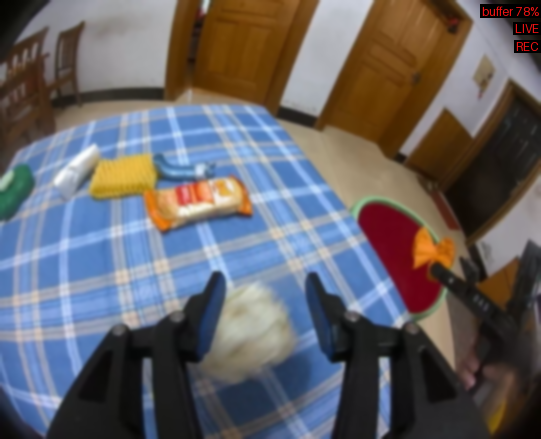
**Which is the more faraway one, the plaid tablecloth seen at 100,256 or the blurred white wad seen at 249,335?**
The plaid tablecloth.

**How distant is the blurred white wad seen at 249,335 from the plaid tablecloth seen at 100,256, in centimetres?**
~14.7 centimeters.

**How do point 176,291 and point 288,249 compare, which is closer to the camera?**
Point 176,291.

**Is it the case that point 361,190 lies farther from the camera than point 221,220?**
Yes.

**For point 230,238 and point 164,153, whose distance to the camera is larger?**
Point 164,153.

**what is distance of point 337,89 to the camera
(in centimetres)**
~136.3 centimeters.

